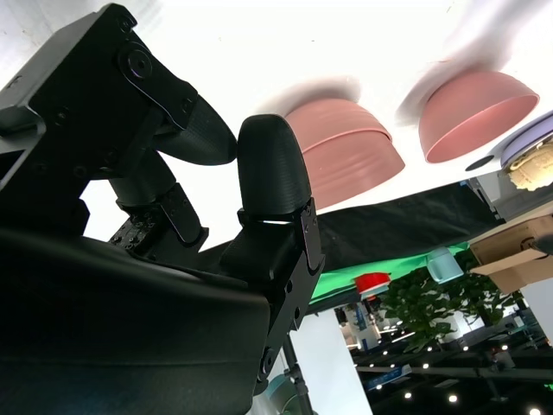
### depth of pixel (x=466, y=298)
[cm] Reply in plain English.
295.5 cm.

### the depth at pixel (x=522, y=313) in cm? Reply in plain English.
The camera is 357.6 cm from pixel (x=522, y=313).

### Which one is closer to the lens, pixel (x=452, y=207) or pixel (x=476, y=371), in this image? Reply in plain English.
Looks like pixel (x=452, y=207).

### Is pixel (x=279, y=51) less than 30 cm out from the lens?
yes

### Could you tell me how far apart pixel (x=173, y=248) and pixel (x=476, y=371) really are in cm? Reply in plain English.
Somewhere around 446.7 cm.

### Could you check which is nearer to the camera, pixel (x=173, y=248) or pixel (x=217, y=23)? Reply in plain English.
That's pixel (x=173, y=248).

